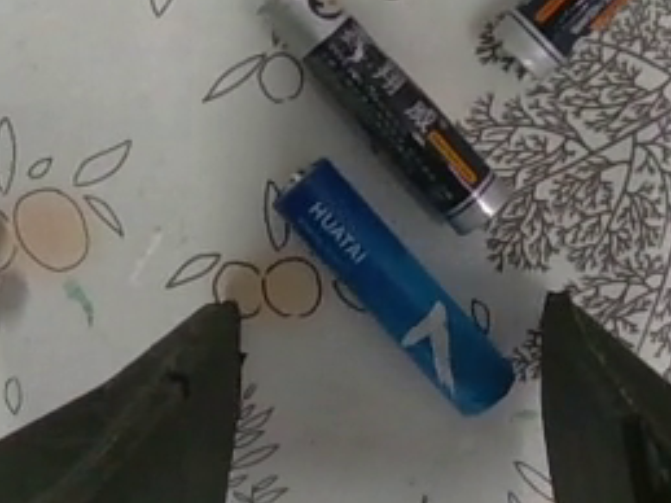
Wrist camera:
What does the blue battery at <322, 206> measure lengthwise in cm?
approx. 4.5 cm
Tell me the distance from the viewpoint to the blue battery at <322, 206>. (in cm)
approx. 14.3 cm
